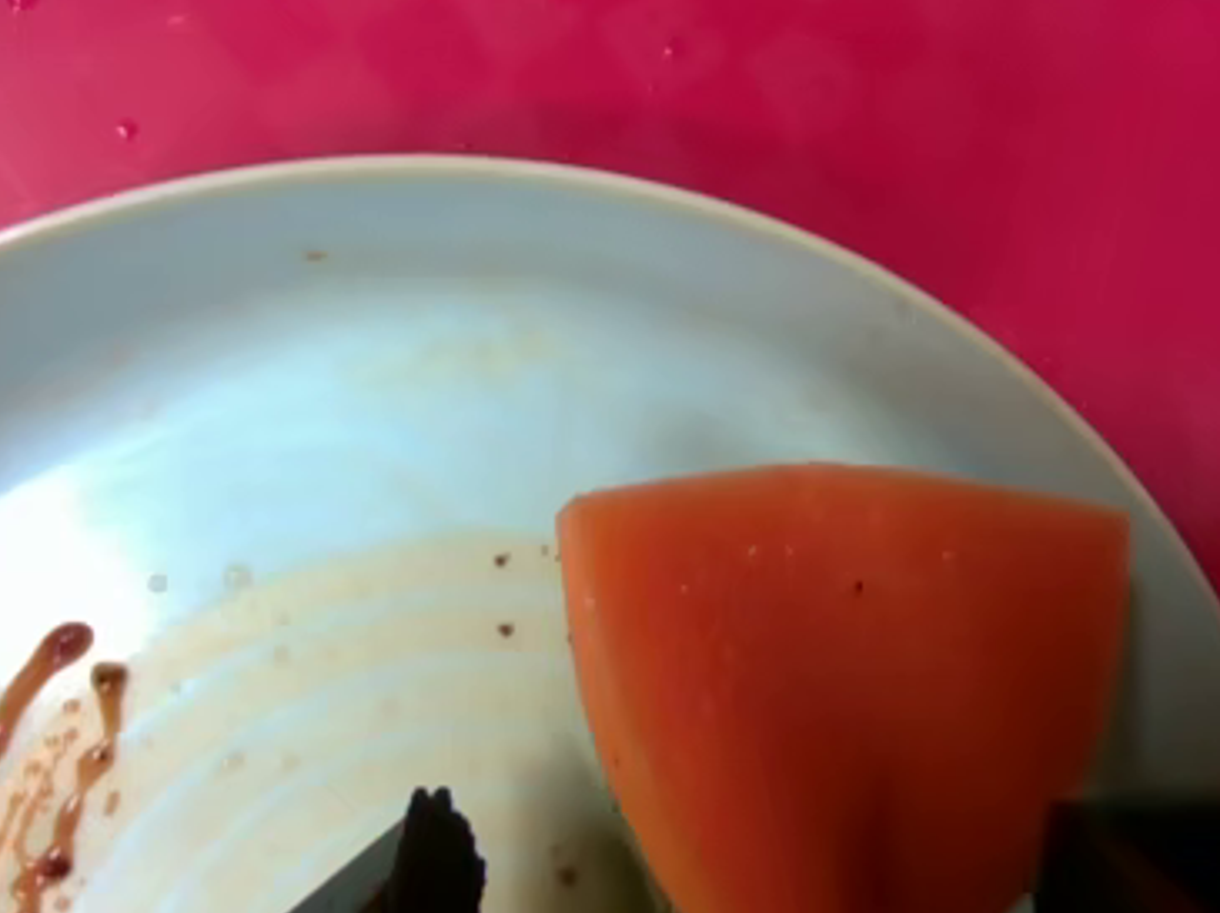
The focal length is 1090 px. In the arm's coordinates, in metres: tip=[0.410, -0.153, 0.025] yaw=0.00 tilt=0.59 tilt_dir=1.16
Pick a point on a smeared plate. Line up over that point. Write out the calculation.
Smeared plate: pixel (202, 423)
Where the gripper would land: (746, 866)
Gap right in the picture ≈ -0.052 m
Gap up in the picture ≈ 0.041 m
Picture right, in the arm's axes = (cos(yaw), sin(yaw)) = (cos(0.00), sin(0.00)) = (1.000, 0.000)
Picture up, in the arm's axes = (-sin(yaw), cos(yaw)) = (0.000, 1.000)
Move = gap right × picture right + gap up × picture up = -0.052 × (1.000, 0.000) + 0.041 × (0.000, 1.000) = (-0.052, 0.041) m
Target = tip + move = (0.410, -0.153) + (-0.052, 0.041) = (0.358, -0.112) m
Distance to move = √((-0.052)² + 0.041²) = 0.066 m
Lined up to begin with (within 0.02 m)? 0.066 ≥ 0.02, so no
